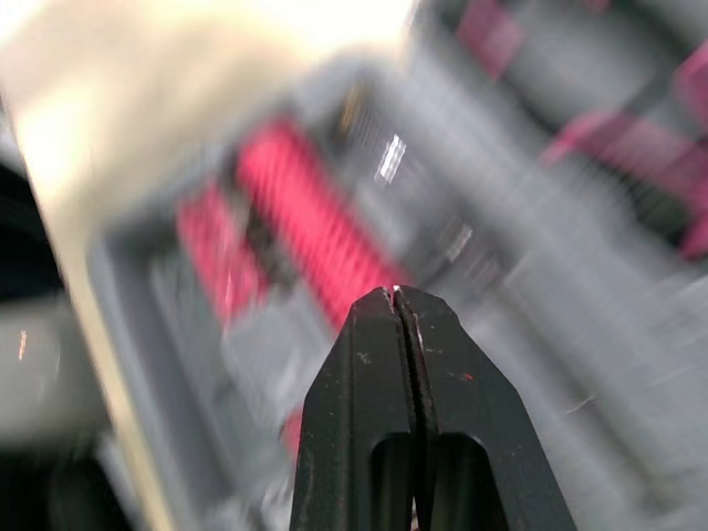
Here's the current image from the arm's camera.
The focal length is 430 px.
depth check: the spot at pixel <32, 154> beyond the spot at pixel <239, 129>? yes
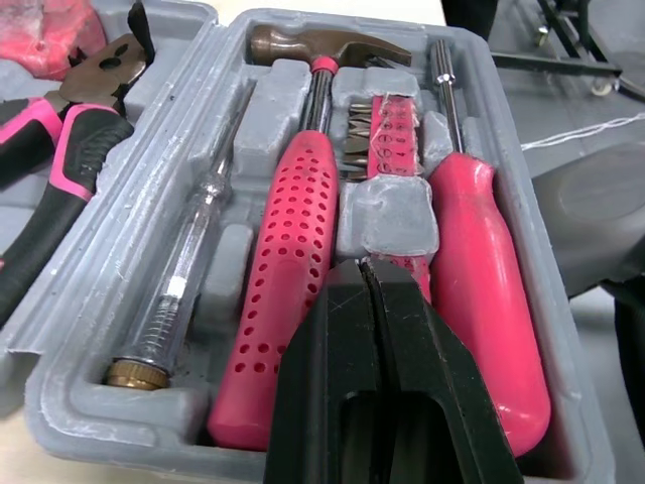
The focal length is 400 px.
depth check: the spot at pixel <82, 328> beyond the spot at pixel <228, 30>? no
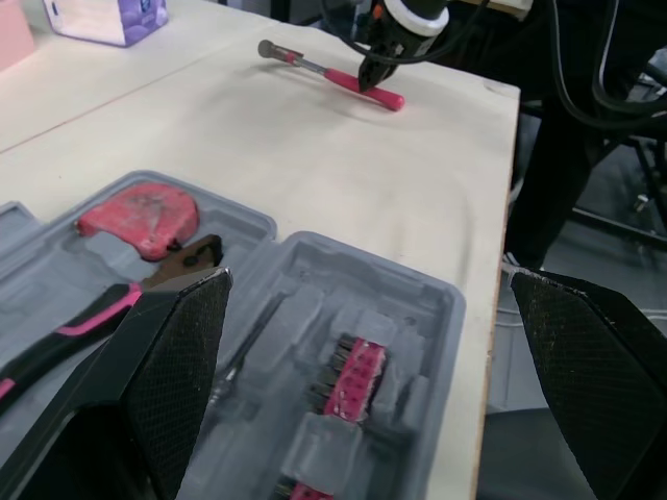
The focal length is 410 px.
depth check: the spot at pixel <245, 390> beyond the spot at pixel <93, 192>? no
